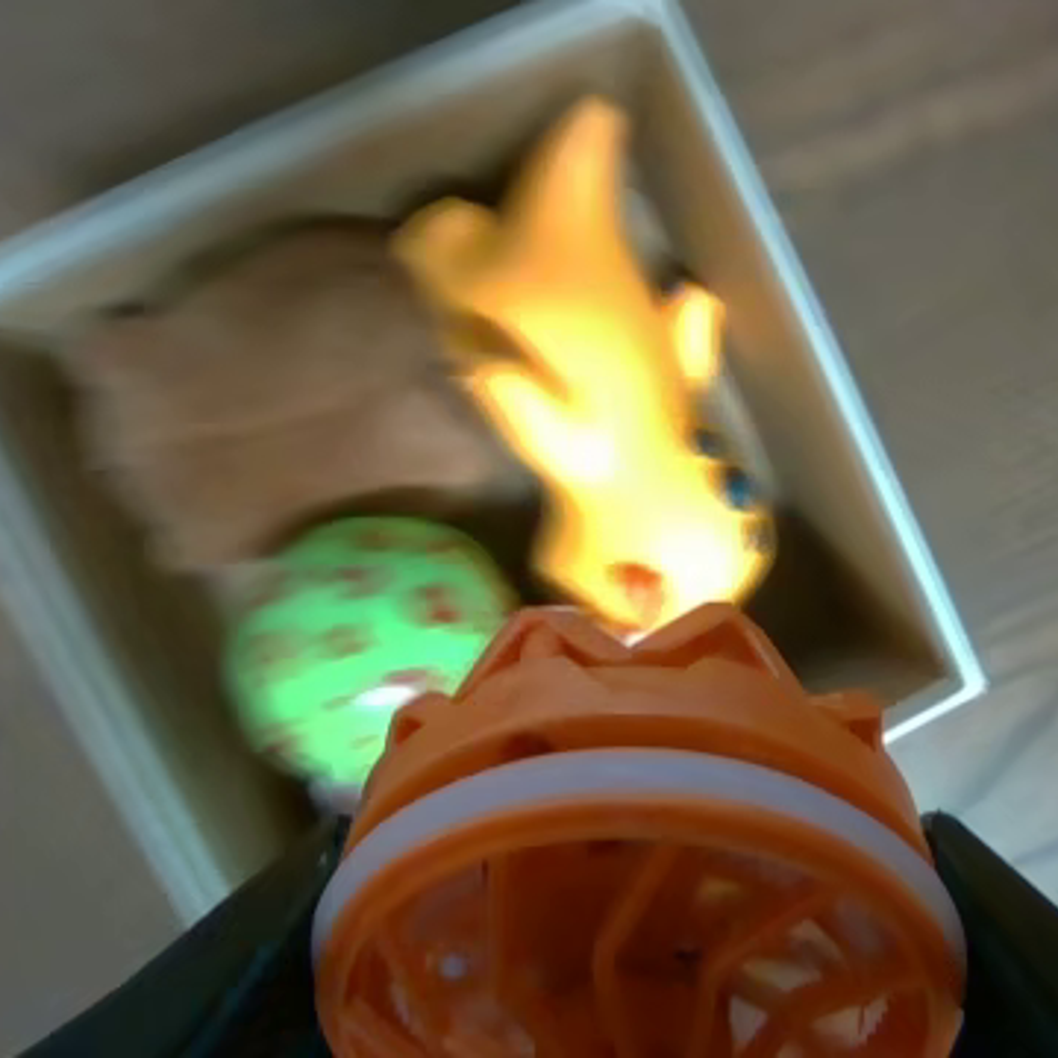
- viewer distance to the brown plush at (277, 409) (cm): 22.8
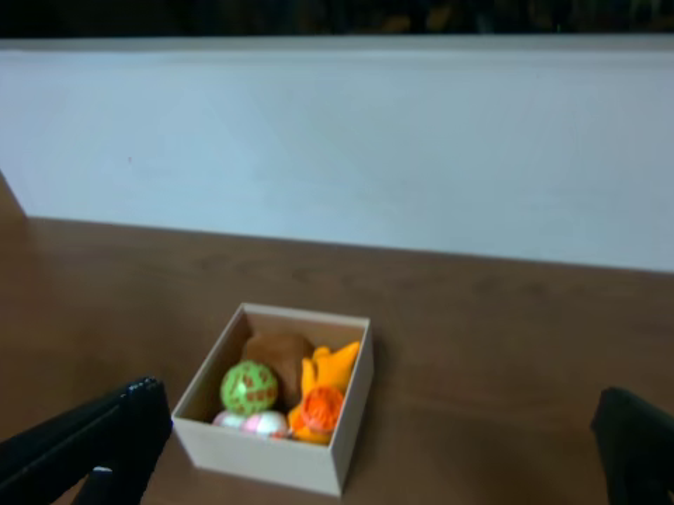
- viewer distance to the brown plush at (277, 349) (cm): 59.1
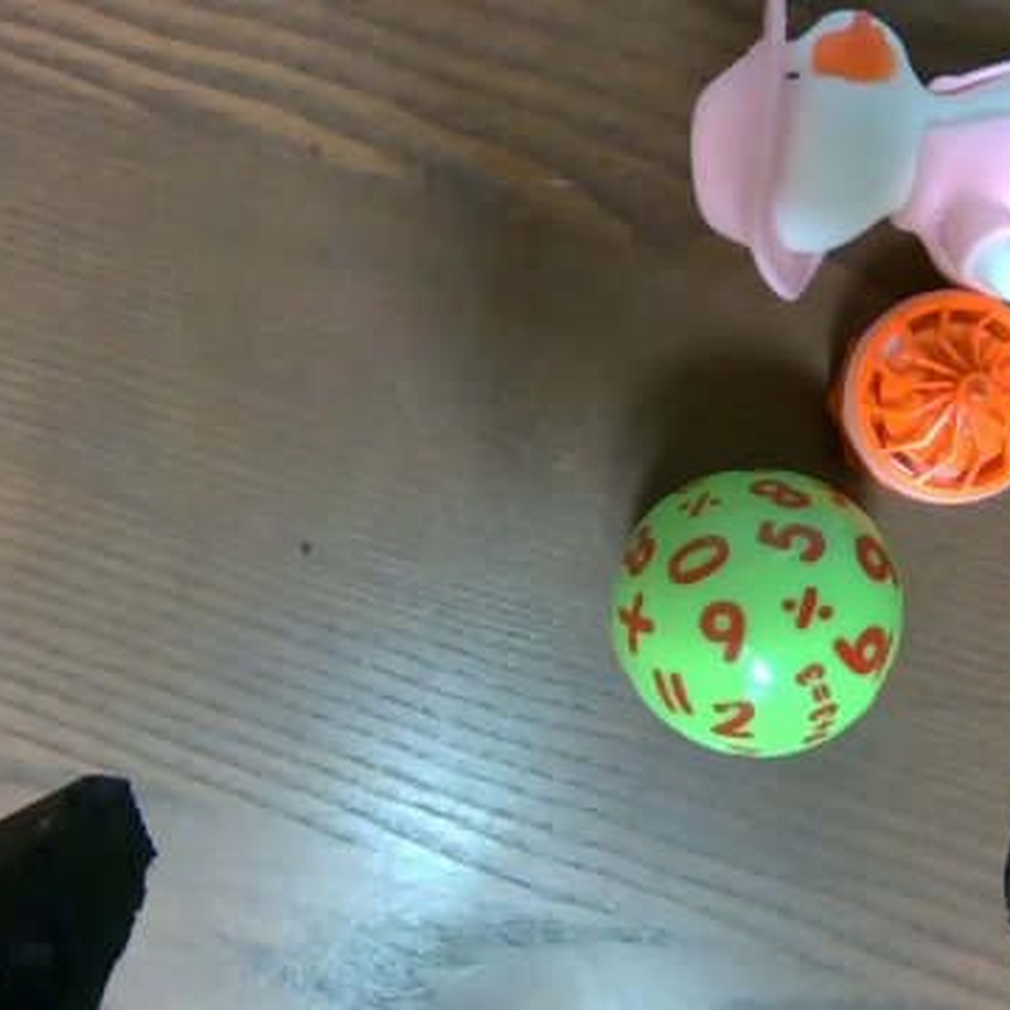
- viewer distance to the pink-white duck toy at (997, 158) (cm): 19.6
